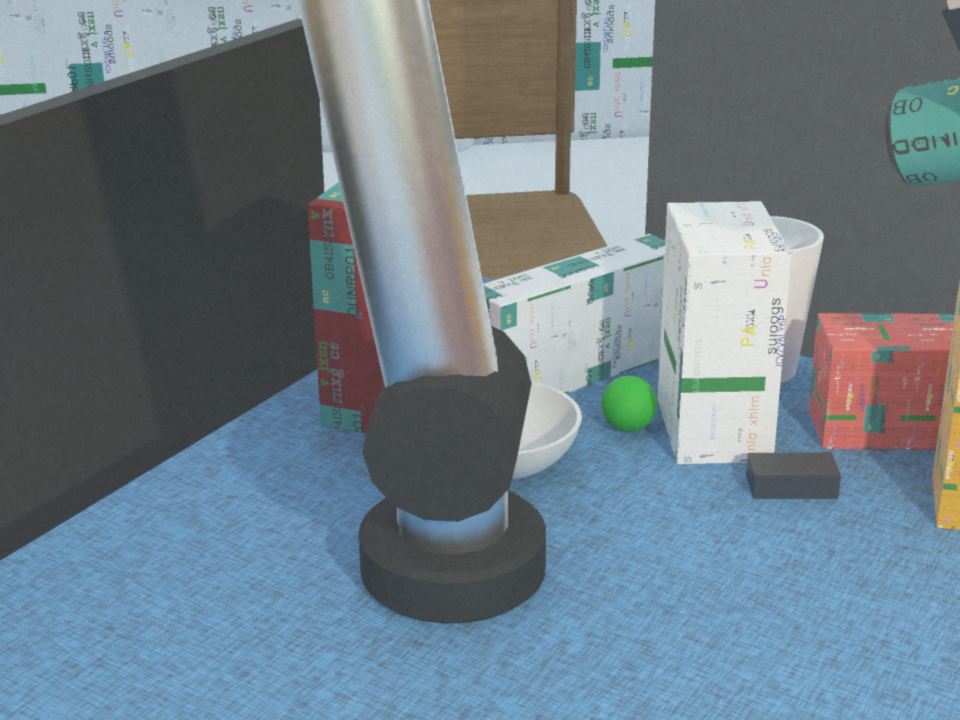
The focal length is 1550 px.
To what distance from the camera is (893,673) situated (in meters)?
0.858

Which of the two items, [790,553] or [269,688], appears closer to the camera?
[269,688]

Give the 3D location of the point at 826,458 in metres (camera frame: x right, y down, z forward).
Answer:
(0.233, 0.066, 1.038)

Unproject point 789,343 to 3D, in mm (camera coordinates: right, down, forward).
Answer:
(233, -12, 1163)

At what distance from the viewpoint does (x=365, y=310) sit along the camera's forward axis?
1067 mm

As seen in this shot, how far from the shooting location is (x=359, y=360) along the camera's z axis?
108.6 cm

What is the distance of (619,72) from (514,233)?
200.7cm

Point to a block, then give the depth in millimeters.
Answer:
(793, 475), 1018 millimeters

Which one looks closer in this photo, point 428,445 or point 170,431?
point 428,445

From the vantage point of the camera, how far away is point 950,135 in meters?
0.786

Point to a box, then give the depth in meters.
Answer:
[585, 313], 1.147 meters

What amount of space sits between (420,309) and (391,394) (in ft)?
0.170

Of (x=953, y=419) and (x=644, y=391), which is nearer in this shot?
(x=953, y=419)

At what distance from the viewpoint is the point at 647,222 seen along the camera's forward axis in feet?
5.512

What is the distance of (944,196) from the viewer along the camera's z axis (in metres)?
1.486

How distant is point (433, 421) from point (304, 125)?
24.24 inches

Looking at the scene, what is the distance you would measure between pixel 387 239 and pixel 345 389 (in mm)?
294

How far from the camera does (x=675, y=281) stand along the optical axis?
1.058m

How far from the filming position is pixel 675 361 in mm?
1065
